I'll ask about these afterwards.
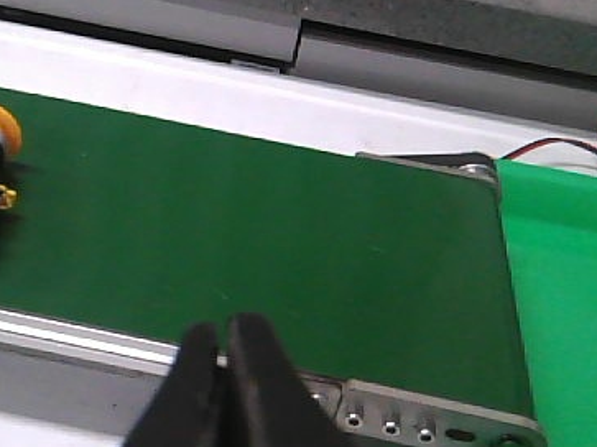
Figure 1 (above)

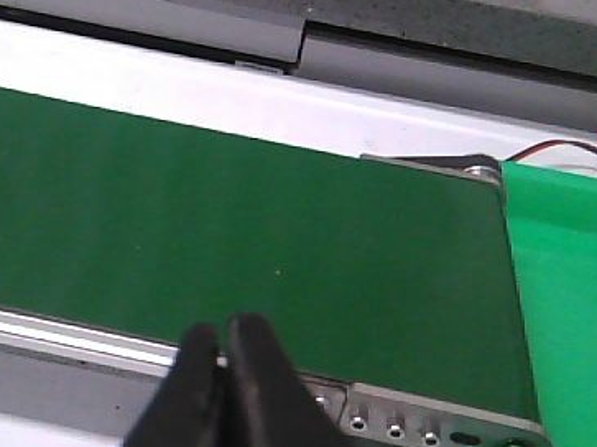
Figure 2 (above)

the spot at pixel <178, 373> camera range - 96 millimeters
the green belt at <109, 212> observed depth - 375 millimeters
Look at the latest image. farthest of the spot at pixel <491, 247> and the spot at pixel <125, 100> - the spot at pixel <125, 100>
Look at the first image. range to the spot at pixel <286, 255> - 378 millimeters
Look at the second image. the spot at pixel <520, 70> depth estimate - 613 millimeters
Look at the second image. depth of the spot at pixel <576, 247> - 530 millimeters
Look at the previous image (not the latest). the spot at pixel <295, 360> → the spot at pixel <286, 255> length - 59 millimeters
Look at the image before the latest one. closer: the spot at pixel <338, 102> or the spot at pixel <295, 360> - the spot at pixel <295, 360>
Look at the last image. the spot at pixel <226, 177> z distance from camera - 412 millimeters
